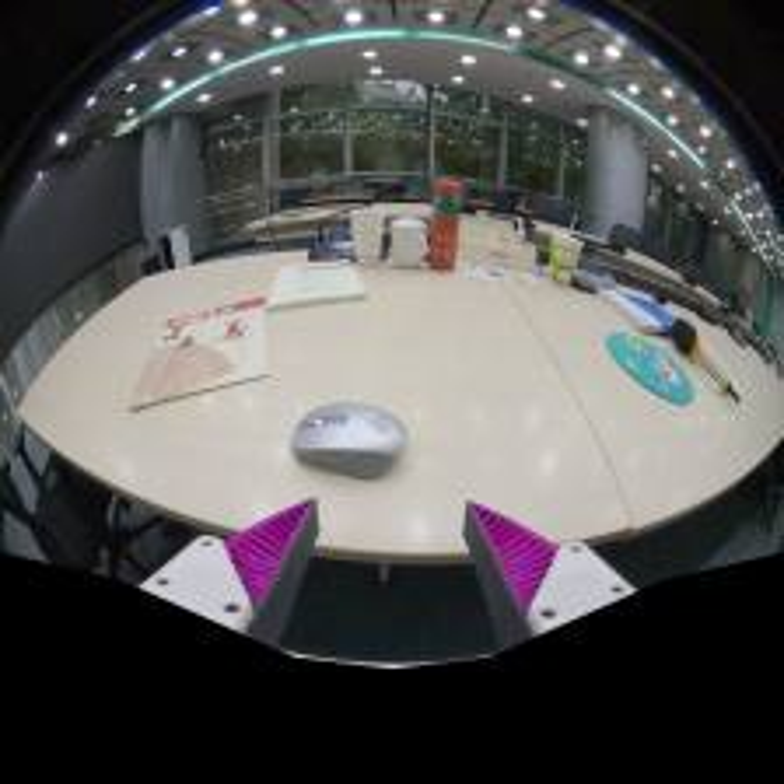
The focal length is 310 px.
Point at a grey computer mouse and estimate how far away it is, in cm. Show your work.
Position in the image: (348, 435)
Edge pixels: (340, 470), (360, 403)
Apparent size = sqrt((360 - 340)**2 + (470 - 403)**2) = 70 px
Actual size ~ 5.9 cm
Depth = focal length * actual size / apparent size = 310 * 5.9 / 70 = 26.1 cm
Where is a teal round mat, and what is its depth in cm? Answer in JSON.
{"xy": [652, 365], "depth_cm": 40.2}
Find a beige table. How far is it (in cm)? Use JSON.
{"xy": [456, 369], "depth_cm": 36.9}
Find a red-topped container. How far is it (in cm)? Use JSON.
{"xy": [446, 232], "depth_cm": 62.6}
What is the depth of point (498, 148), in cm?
387.2
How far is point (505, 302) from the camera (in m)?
0.552
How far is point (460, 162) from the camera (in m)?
4.106
